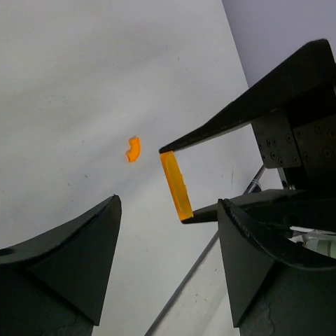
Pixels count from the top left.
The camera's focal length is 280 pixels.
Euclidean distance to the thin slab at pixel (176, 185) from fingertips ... 2.8 centimeters
